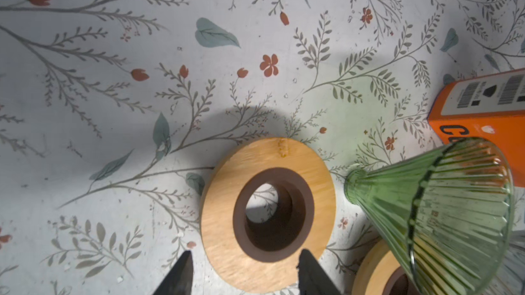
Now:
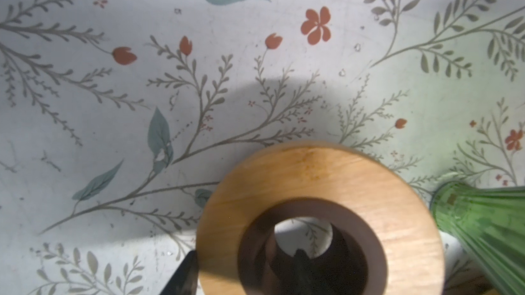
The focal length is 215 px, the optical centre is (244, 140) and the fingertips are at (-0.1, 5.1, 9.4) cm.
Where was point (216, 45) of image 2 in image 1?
[204, 72]
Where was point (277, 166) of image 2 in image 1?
[261, 148]
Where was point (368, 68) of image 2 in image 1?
[301, 94]
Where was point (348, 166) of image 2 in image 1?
[300, 149]
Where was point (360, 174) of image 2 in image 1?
[306, 154]
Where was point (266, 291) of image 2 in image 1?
[249, 237]
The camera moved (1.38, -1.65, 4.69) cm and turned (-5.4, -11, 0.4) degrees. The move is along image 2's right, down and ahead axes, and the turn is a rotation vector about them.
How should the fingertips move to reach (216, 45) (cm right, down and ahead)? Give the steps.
In image 1: (204, 72)
Lens distortion: small
Corrected for the turn = (204, 72) rotated by (5.4, 11, -0.4) degrees = (245, 50)
Disparity in x = 245 - 216 = 29 px
Pixels from centre = 245 - 244 = 1 px
Depth = (focal length * move right - pixels from centre * move ahead) / disparity = (215 * 1.38 - 1 * 4.69) / 29 = (296.7 - 4.69) / 29 = 292.01 / 29 = 10.1 cm
Right of the camera ≈ -1.3 cm
Down from the camera ≈ -4.2 cm
Offset = (right, down, depth) - fingertips = (-1.3, -4.2, 10.1) - (-0.1, 5.1, 9.4) = (-1.2, -9.3, 0.7) cm
Between the fingers? no
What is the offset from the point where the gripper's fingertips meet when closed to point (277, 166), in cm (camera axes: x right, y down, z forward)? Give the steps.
In image 1: (261, 148)
Lens distortion: small
Corrected for the turn = (261, 148) rotated by (5.4, 11, -0.4) degrees = (304, 127)
Disparity in y = 127 - 166 = -39 px
Pixels from centre = 127 - 140 = -13 px
Depth = (focal length * move down - pixels from centre * move ahead) / disparity = (215 * (-1.65) - (-13) * 4.69) / (-39) = (-354.75 - (-60.97)) / (-39) = -293.78 / (-39) = 7.5 cm
Right of the camera = (x - centre x) * depth / focal length = (277 - 244) * 7.5 / 215 = 1.2 cm
Down from the camera = (y - centre y) * depth / focal length = (166 - 140) * 7.5 / 215 = 0.9 cm
Offset = (right, down, depth) - fingertips = (1.2, 0.9, 7.5) - (-0.1, 5.1, 9.4) = (1.3, -4.2, -1.9) cm
Between the fingers? no
